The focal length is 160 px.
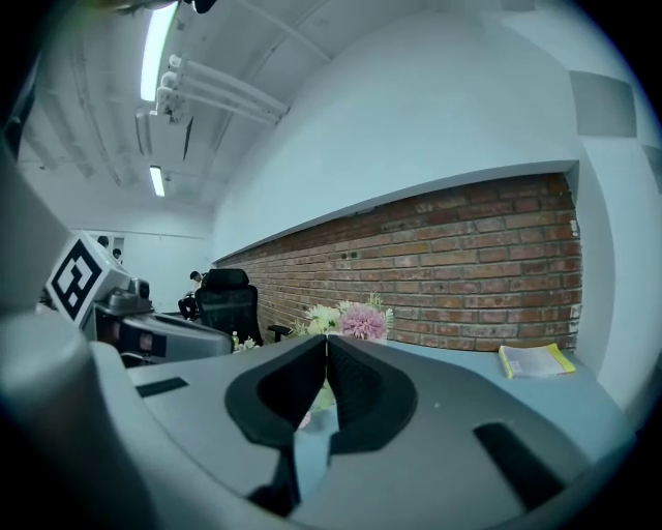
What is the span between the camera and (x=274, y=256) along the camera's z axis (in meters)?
1.476

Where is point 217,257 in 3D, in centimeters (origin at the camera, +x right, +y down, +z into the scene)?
(-247.9, -7.0, 303.3)

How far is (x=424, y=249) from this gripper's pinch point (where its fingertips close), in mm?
667

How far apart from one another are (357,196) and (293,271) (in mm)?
801

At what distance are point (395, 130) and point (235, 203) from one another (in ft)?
8.231

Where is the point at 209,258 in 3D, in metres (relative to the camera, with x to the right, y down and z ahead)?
(-3.202, -0.057, 3.567)

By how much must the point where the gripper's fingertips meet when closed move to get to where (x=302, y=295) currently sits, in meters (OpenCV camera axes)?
(-0.200, 0.214, 1.054)

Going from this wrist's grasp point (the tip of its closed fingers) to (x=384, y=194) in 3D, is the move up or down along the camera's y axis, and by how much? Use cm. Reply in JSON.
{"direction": "up", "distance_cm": 33.2}

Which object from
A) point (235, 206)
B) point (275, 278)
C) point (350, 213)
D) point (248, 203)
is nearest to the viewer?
point (350, 213)

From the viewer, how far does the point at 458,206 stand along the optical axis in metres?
0.517

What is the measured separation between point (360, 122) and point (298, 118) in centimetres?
82.5

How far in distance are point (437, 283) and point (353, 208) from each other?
1.715 ft

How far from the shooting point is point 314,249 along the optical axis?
1084 mm

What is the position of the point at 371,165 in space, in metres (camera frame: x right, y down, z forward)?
(0.195, -0.442, 0.648)

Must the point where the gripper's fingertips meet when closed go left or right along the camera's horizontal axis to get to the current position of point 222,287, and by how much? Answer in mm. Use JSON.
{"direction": "left", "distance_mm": 857}

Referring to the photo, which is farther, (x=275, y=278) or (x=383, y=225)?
(x=275, y=278)

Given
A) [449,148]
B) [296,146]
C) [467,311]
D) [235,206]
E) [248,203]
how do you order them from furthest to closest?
[235,206] → [248,203] → [296,146] → [467,311] → [449,148]

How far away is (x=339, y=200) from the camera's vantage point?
774 millimetres

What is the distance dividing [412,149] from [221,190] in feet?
13.972

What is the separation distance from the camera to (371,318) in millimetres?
208

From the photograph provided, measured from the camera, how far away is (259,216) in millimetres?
1465

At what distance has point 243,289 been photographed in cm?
124.1

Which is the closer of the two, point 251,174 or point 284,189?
point 284,189

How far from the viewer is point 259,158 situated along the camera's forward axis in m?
1.663

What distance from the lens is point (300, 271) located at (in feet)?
3.895

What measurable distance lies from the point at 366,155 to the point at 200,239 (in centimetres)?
453.2

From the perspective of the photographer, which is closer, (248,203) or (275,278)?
(275,278)
